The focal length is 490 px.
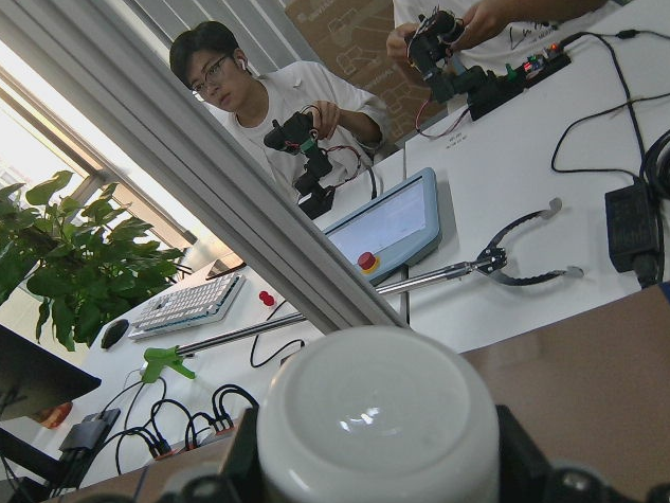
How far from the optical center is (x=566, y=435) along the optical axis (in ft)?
1.29

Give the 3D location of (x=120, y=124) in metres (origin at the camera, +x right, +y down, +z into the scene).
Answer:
(-0.150, -0.089, 0.345)

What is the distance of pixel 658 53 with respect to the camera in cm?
75.6

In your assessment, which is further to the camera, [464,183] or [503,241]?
[464,183]

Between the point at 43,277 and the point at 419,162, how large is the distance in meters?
2.47

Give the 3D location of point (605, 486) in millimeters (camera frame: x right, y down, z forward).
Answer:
(59, 51, 107)

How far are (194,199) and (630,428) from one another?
14.70 inches

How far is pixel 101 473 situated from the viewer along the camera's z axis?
0.96 metres

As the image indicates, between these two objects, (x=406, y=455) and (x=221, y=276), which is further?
(x=221, y=276)

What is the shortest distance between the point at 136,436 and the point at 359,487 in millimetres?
974

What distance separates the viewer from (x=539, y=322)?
0.57 metres

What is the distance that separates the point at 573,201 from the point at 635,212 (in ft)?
0.40

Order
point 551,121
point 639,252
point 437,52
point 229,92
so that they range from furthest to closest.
point 229,92 → point 437,52 → point 551,121 → point 639,252

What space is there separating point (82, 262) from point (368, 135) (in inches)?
84.65

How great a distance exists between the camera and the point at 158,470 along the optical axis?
2.382 feet

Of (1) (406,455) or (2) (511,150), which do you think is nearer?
(1) (406,455)

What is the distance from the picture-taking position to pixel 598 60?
2.774ft

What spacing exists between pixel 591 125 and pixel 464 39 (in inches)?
16.80

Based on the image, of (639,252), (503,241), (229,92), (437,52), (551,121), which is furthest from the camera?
(229,92)

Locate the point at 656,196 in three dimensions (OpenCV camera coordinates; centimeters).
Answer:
(37.2, -6.4, 56.6)

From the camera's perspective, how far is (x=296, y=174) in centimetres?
153.3

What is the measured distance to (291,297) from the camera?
439mm

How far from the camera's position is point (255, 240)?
15.71 inches
